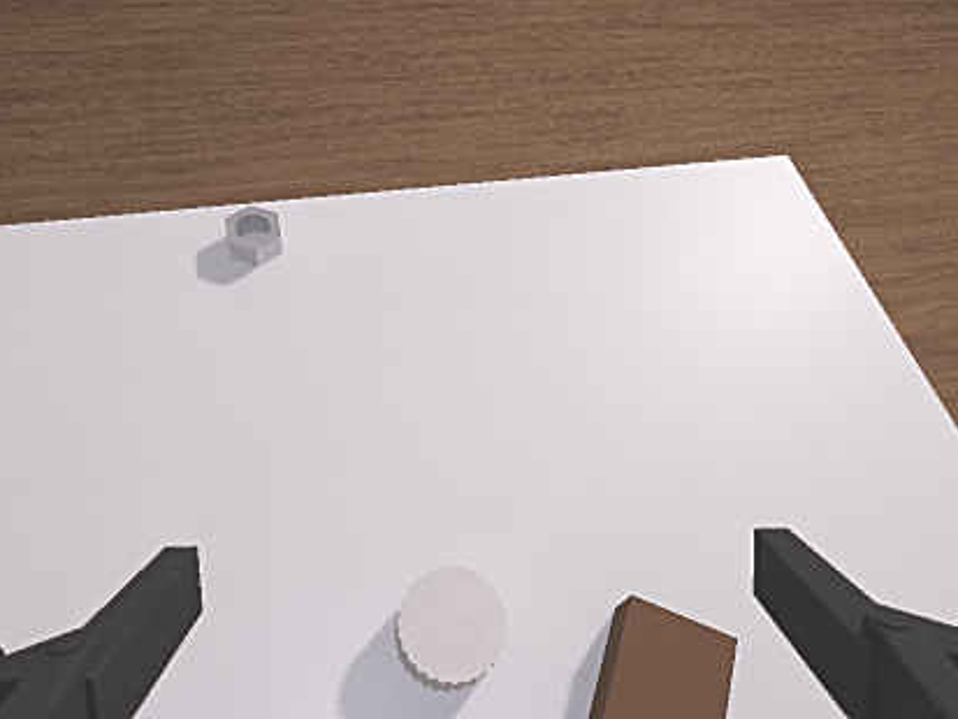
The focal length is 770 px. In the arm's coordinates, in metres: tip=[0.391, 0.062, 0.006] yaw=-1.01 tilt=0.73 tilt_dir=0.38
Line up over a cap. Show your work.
Cap: pixel (451, 629)
Where the gripper would land if lowered vertically: (437, 641)
Gap right in the image ≈ 0.003 m
Gap up in the image ≈ 0.003 m
Image right, in the arm's axes = (cos(yaw), sin(yaw)) = (cos(-1.01), sin(-1.01)) = (0.532, -0.847)
Image up, in the arm's axes = (-sin(yaw), cos(yaw)) = (0.847, 0.532)
Move = gap right * image right + gap up * image up = 0.003 * (0.532, -0.847) + 0.003 * (0.847, 0.532) = (0.004, -0.001) m
Target = tip + move = (0.391, 0.062) + (0.004, -0.001) = (0.395, 0.061) m
Length of the move = sqrt(0.004^2 + (-0.001)^2) = 0.004 m
Already lined up (within 0.02 m)? 0.004 < 0.02, so yes
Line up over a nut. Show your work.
Nut: pixel (253, 223)
Where the gripper would land if lowered vertically: (437, 641)
Gap right in the image ≈ -0.068 m
Gap up in the image ≈ 0.150 m
Image right, in the arm's axes = (cos(yaw), sin(yaw)) = (cos(-1.01), sin(-1.01)) = (0.532, -0.847)
Image up, in the arm's axes = (-sin(yaw), cos(yaw)) = (0.847, 0.532)
Move = gap right * image right + gap up * image up = -0.068 * (0.532, -0.847) + 0.150 * (0.847, 0.532) = (0.091, 0.137) m
Target = tip + move = (0.391, 0.062) + (0.091, 0.137) = (0.482, 0.199) m
Length of the move = sqrt(0.091^2 + 0.137^2) = 0.164 m
Already lined up (within 0.02 m)? 0.164 >= 0.02, so no
